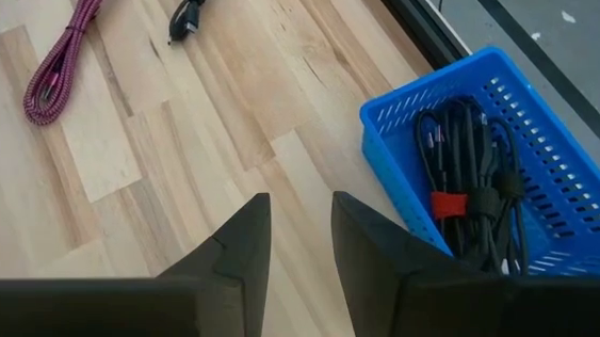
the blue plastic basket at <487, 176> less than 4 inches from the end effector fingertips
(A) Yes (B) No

(B)

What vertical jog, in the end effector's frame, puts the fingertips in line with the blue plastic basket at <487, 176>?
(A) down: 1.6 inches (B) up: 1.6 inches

(A)

